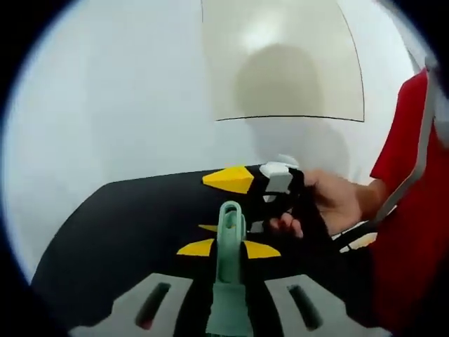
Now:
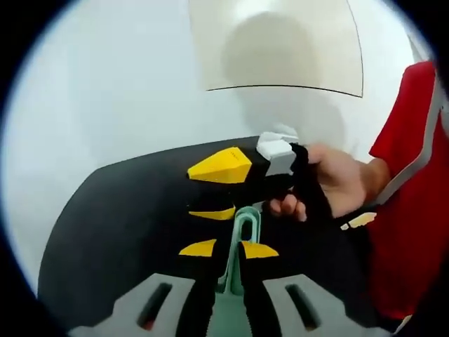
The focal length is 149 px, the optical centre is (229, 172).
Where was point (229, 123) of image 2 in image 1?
[238, 151]
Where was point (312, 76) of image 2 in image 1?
[317, 106]
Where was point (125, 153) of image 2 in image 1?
[136, 170]
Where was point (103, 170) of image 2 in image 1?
[112, 185]
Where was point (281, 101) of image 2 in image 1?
[287, 131]
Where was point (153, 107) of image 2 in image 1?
[168, 130]
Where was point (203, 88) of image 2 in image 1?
[215, 116]
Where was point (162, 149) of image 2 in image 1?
[172, 172]
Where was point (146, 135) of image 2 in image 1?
[158, 156]
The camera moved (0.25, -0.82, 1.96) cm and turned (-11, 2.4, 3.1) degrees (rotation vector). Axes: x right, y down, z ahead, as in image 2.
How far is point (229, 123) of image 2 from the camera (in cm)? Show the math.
Match in image 1: (238, 151)
Lens distortion: small
Without the rotation = (238, 151) rotated by (11, -2.4, -3.1) degrees = (230, 120)
Parallax in y = 120 - 123 = -3 px, too small to triangulate
Depth ≈ 41.3 cm
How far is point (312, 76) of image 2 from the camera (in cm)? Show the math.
Match in image 1: (317, 106)
Lens distortion: too large to triangulate
Depth ≈ 33.7 cm
